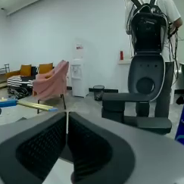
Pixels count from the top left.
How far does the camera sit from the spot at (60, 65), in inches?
88.7 in
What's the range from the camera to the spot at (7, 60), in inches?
128.3 in
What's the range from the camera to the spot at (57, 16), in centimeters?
237.7 cm
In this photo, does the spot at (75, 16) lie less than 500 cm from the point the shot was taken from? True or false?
True
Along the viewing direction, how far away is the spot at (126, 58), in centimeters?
233.2 cm
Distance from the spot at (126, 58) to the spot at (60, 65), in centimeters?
138.7 cm
